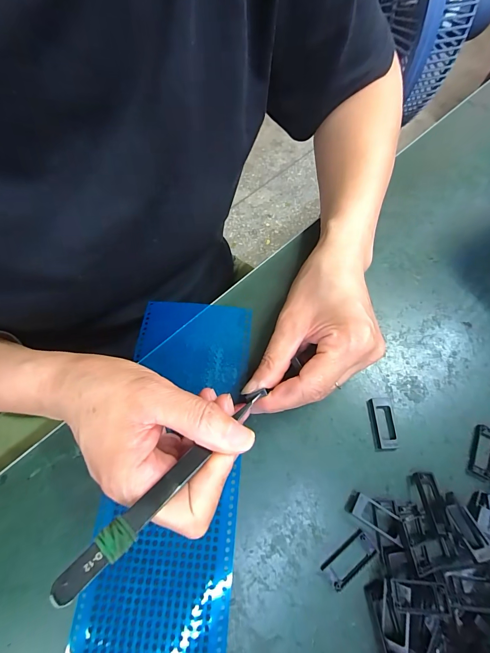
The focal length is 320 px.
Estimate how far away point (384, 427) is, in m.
0.235
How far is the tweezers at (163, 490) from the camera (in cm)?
15.9
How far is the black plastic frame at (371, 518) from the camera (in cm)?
20.9
